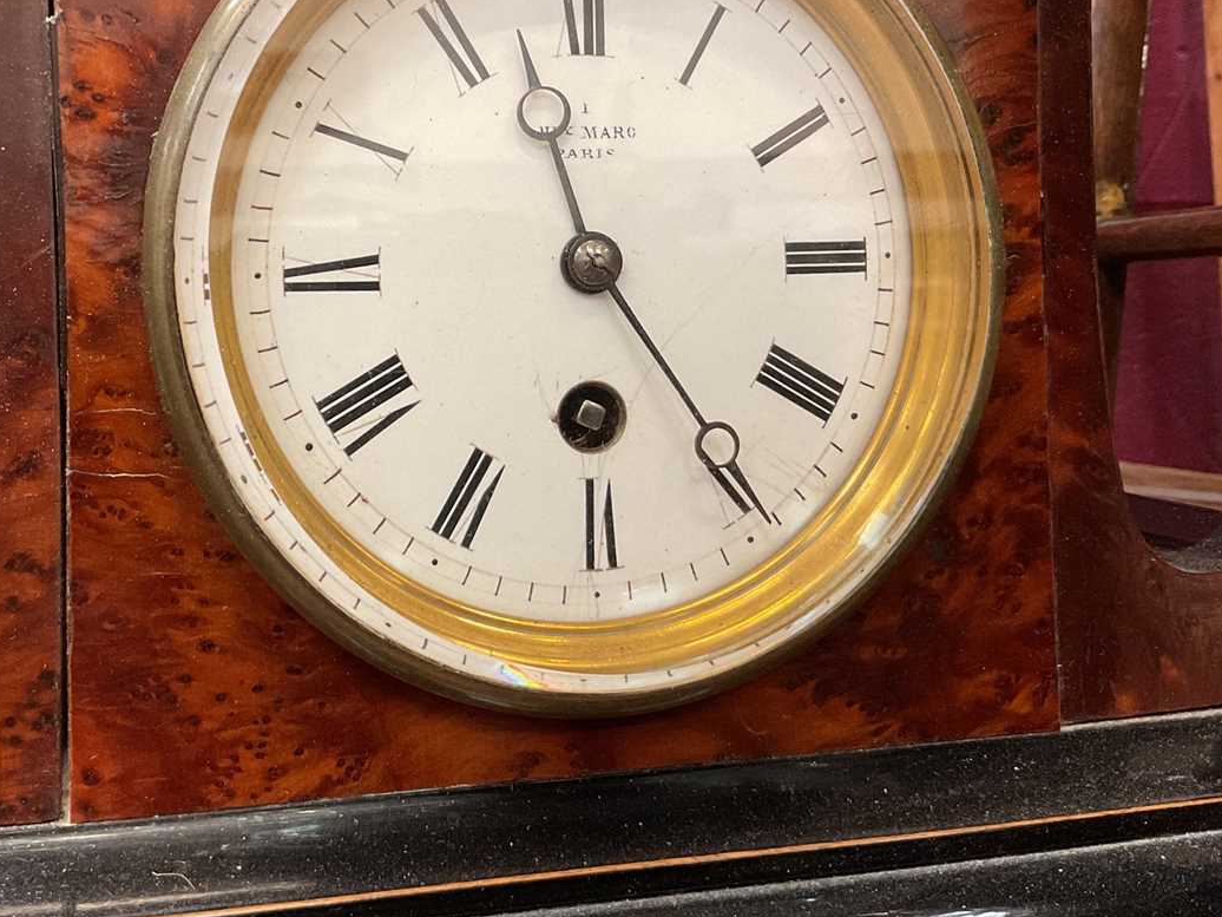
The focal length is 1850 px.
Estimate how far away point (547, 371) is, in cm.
24.1
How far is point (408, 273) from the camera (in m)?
0.237
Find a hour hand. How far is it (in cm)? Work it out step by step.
Pixel: (547, 125)
Edge pixels: (518, 31), (617, 274)
Size in the image = √((617 - 518)² + (274 - 31)²) = 262 px
Actual size ≈ 3.4 cm
Depth = focal length × actual size / size in the image = 1850 × 3.4 / 262 = 24.0 cm
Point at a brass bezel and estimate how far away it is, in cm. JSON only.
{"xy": [921, 164], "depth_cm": 25.3}
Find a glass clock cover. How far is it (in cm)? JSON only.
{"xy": [571, 263], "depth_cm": 24.0}
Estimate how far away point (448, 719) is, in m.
0.242
